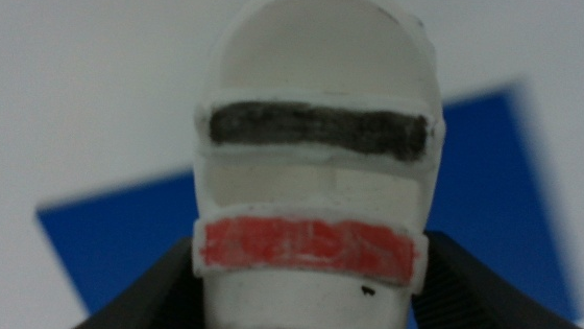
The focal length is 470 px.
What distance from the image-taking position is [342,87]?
0.286ft

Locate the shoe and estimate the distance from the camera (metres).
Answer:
(317, 170), 0.087 metres

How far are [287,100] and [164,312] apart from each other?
0.150 ft

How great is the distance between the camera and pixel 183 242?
0.114m

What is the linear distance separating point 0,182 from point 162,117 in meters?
0.068

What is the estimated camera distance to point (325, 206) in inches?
3.34

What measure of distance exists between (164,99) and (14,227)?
0.259 ft

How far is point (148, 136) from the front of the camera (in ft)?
0.564

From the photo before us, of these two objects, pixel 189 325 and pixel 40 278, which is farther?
pixel 40 278

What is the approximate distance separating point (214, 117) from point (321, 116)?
20mm

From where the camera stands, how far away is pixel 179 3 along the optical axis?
15.6cm

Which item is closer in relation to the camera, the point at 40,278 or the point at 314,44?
the point at 314,44

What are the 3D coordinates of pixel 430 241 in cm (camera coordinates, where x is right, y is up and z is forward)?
(3.2, -1.8, 10.9)

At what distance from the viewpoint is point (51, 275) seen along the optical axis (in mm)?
186

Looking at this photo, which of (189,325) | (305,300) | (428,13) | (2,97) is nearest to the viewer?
(305,300)

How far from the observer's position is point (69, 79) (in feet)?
0.551

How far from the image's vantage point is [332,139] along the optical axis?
0.085 metres

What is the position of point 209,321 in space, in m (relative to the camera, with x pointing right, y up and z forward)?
(-0.016, -0.030, 0.092)
